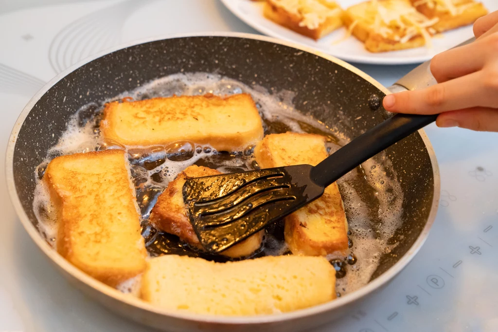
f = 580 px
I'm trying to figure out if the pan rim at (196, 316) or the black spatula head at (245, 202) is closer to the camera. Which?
the pan rim
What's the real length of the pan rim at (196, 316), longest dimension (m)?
0.237 meters
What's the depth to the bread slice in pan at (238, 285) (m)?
0.347 meters
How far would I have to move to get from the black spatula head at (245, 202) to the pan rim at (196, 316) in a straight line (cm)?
10.1 centimeters
